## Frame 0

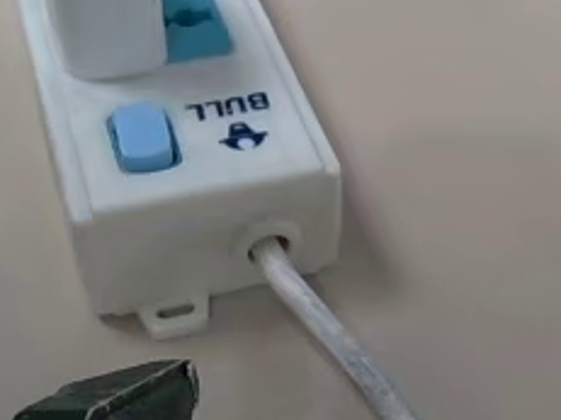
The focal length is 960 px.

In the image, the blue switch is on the left.
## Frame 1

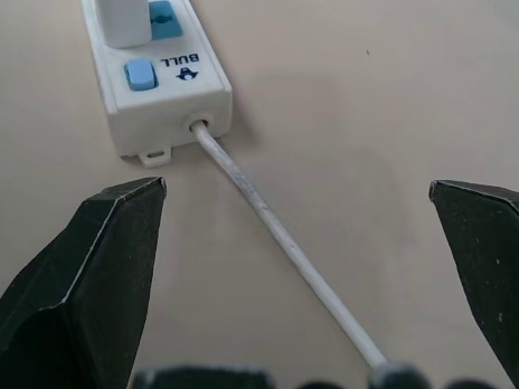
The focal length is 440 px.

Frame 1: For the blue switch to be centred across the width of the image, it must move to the right.
